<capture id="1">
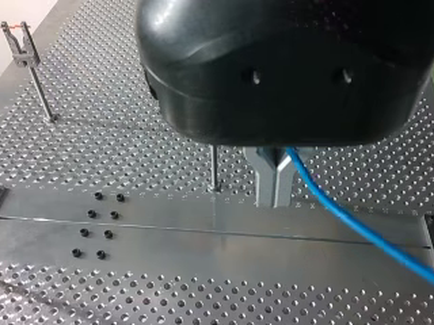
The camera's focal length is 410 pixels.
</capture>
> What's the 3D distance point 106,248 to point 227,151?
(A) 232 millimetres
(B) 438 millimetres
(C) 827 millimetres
(A)
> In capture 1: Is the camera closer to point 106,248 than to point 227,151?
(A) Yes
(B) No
(A)
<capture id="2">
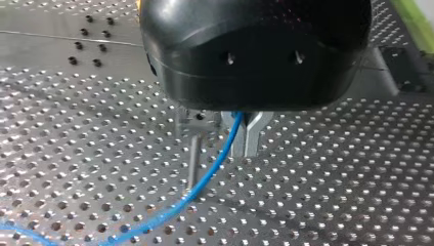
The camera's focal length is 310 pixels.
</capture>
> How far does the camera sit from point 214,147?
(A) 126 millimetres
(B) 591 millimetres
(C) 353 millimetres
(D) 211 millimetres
(C)
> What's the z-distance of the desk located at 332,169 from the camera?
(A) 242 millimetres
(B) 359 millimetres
(B)
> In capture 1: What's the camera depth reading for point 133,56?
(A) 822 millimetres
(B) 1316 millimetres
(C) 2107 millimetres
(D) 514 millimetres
(A)
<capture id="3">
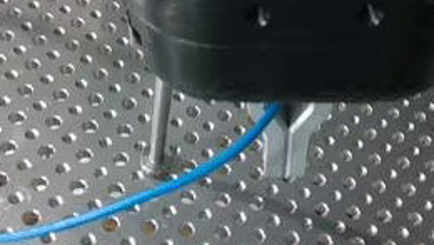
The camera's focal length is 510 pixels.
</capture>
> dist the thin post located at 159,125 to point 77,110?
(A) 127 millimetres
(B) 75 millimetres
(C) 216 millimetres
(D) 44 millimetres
(B)
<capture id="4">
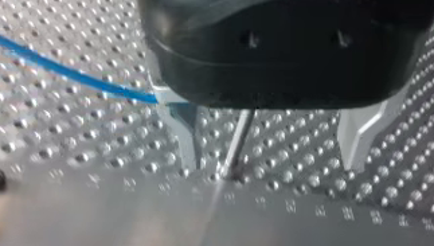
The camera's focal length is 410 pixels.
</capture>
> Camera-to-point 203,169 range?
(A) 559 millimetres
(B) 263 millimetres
(B)
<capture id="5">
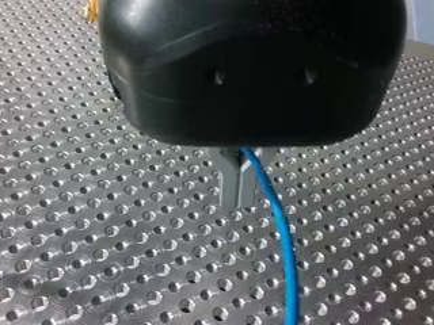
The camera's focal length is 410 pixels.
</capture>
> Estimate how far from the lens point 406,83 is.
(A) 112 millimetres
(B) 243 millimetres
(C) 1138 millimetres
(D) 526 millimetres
(D)
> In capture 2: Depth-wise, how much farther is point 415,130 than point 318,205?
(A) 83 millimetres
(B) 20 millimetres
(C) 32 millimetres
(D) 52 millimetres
(A)
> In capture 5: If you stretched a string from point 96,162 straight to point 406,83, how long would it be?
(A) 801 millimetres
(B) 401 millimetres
(B)
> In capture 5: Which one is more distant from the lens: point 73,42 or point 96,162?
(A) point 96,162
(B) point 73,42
(B)
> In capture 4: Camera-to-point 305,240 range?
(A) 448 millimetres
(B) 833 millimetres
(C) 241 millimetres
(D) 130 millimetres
(C)
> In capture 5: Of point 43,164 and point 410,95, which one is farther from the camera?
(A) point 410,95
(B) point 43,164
(A)
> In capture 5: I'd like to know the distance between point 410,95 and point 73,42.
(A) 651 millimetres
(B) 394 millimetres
(B)
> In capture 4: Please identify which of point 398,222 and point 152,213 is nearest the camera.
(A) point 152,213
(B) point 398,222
(A)
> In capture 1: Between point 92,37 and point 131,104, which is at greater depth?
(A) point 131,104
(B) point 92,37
(B)
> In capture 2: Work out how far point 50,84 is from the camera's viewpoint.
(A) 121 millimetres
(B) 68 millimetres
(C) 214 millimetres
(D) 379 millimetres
(D)
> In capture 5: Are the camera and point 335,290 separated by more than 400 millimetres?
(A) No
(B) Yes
(A)
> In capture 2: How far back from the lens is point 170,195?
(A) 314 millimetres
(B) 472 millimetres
(A)
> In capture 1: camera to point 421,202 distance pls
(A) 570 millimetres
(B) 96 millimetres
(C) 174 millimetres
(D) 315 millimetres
(A)
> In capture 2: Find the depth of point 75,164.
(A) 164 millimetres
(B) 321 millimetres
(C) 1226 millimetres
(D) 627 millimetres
(B)
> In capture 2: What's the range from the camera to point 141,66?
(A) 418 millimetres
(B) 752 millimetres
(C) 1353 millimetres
(A)
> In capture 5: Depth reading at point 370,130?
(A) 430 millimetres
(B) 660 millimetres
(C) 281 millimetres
(A)
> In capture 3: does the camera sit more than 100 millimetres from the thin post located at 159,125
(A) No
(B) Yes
(B)
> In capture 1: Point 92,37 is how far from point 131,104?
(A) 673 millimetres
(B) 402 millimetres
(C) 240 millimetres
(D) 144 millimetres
(C)
